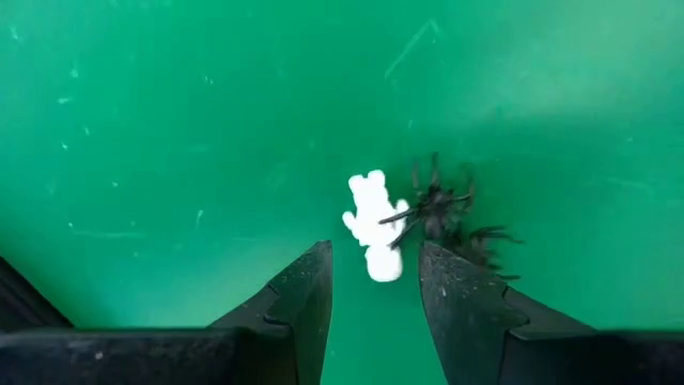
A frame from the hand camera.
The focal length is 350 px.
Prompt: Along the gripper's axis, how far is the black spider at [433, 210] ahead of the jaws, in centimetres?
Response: About 0.8 centimetres

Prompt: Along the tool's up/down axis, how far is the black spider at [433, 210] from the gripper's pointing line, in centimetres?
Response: Up 1.3 centimetres

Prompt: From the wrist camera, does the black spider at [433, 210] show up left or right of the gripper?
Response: Right

